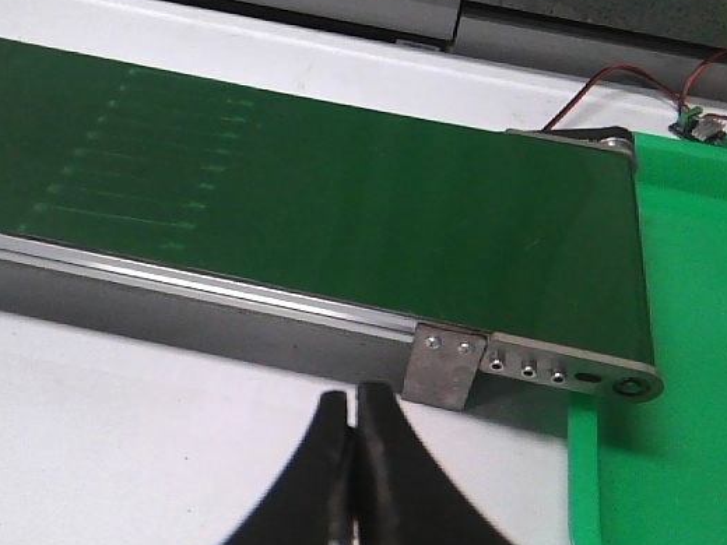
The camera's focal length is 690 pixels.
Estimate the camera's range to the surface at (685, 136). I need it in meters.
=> 0.529 metres
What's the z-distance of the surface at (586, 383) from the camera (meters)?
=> 0.325 metres
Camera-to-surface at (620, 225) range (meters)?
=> 0.372 metres
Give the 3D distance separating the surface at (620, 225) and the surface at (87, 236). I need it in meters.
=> 0.274 metres
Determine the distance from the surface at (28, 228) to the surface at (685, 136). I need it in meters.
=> 0.459 metres
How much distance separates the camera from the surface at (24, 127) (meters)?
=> 0.378 metres
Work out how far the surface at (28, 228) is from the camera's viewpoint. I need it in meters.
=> 0.335 metres
